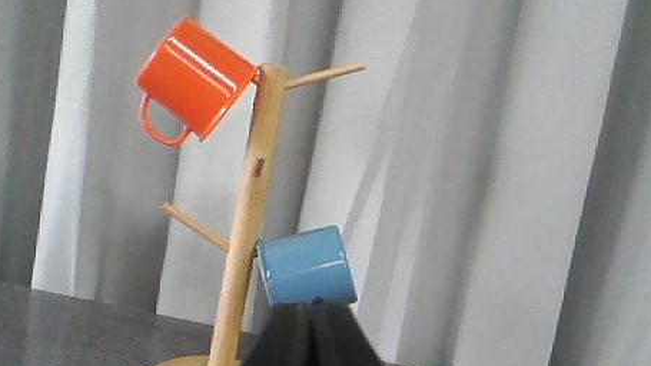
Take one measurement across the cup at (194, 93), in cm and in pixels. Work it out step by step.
Actual size ≈ 6.7 cm
Edges: (147, 59), (222, 114)
Size in the image = √((222 − 147)² + (114 − 59)²) = 93 px
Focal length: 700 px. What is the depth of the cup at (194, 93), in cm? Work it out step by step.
Distance = focal length × actual size ÷ size in the image = 700 × 6.7 ÷ 93 = 50.4 cm
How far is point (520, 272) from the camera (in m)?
0.696
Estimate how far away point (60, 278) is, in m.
0.752
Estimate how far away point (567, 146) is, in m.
0.657
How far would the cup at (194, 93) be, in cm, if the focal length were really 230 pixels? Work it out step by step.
Distance = focal length × actual size ÷ size in the image = 230 × 6.7 ÷ 93 = 16.6 cm
